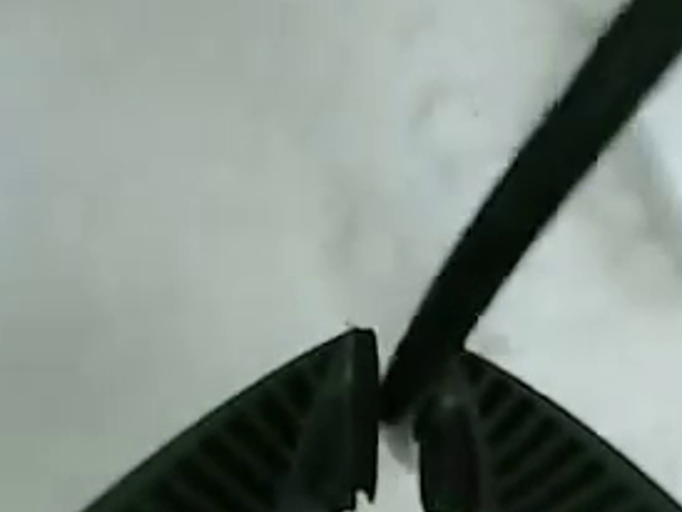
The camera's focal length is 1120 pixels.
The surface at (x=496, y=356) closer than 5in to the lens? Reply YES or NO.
NO
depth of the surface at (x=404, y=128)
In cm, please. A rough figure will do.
Looks like 22cm.
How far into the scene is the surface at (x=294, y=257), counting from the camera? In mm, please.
225mm from the camera.
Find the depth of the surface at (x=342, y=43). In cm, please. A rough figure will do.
The surface at (x=342, y=43) sits about 22cm away.
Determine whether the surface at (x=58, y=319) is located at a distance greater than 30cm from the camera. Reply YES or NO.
NO
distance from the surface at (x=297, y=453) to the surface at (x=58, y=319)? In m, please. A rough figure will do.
My estimate is 0.13m.
